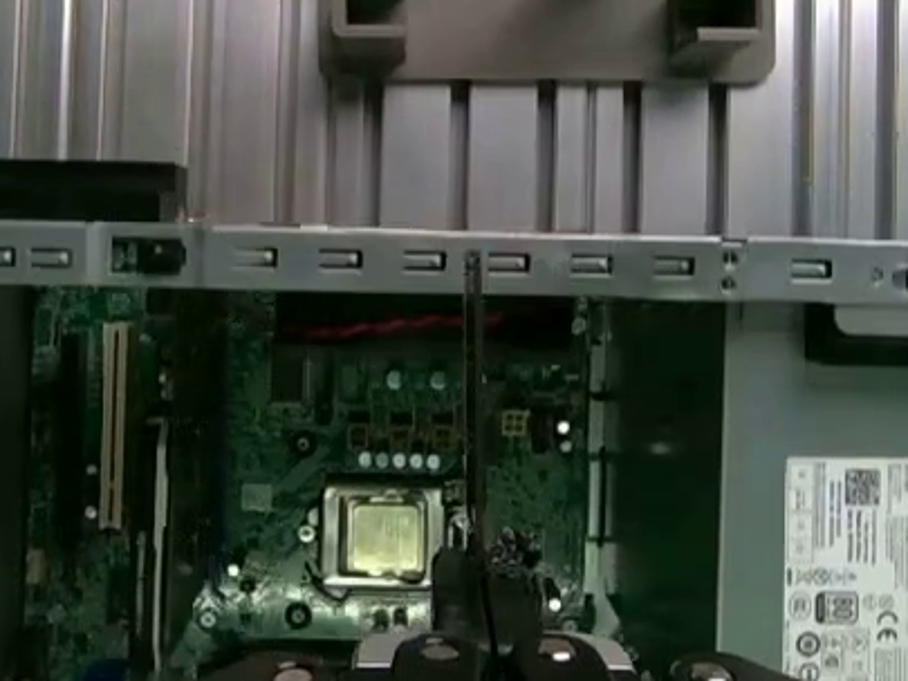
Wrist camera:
The breadth of the square silver processor chip at (384, 534) is about 5.1 cm.
